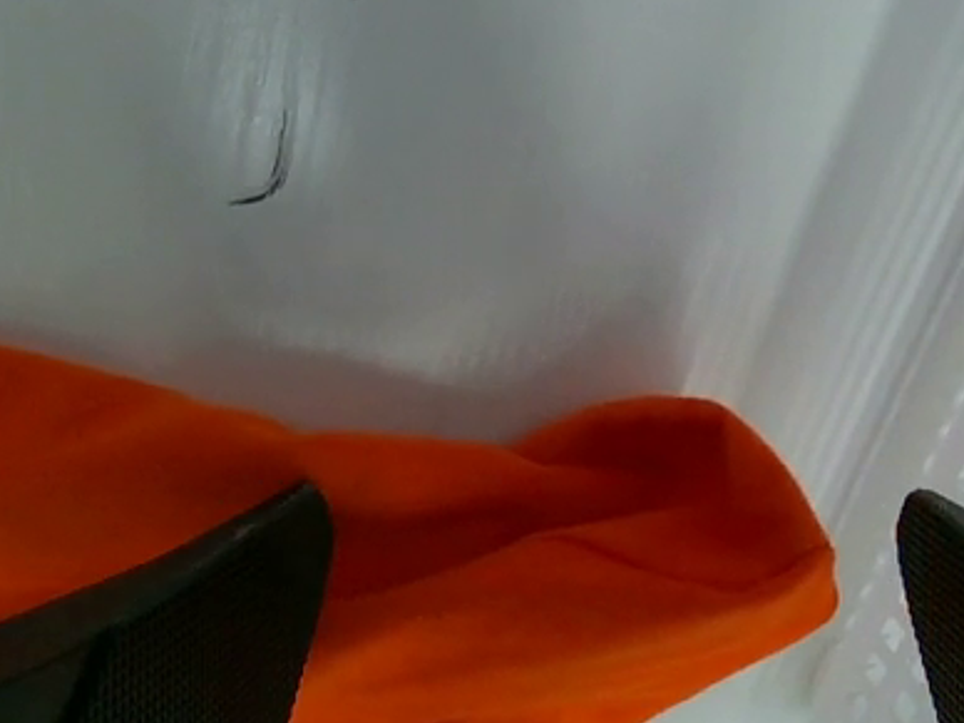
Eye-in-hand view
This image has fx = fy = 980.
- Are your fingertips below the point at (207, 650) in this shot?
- No.
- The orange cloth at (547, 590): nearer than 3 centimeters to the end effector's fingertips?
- Yes.
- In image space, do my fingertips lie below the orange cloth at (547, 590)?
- No.
